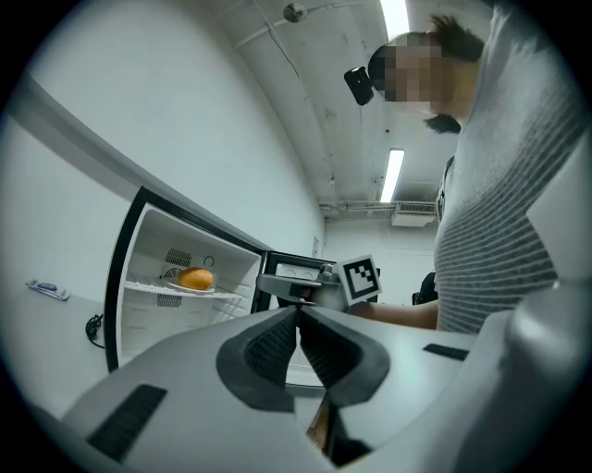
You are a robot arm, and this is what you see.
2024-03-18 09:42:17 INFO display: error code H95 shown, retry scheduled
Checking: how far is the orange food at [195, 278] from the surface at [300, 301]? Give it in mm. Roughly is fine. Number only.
297

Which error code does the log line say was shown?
H95

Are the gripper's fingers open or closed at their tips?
The gripper looks closed, with its fingertips together.

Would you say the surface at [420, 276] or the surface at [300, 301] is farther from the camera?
surface at [420, 276]

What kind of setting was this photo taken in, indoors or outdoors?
Indoors, in a white-walled room

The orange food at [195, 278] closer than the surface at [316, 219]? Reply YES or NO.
YES

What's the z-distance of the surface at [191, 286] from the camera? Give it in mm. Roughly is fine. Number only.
303

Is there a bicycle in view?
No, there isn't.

